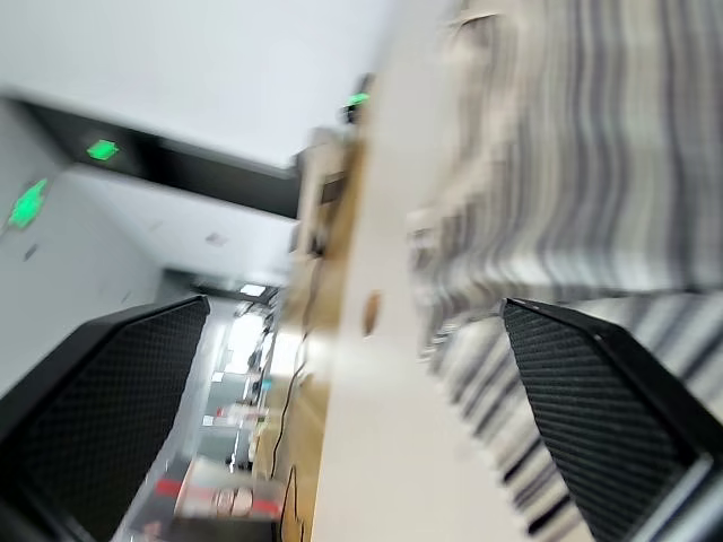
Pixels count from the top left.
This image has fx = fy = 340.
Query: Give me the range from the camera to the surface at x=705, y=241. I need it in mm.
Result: Roughly 84 mm.
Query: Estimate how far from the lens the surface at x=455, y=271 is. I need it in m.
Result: 0.187 m or so.
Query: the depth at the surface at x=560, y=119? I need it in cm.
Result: Somewhere near 13.9 cm.
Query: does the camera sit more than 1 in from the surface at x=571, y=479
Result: Yes
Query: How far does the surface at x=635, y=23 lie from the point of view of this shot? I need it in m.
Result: Depth: 0.115 m.
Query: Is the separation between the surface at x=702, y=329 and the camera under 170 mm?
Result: Yes
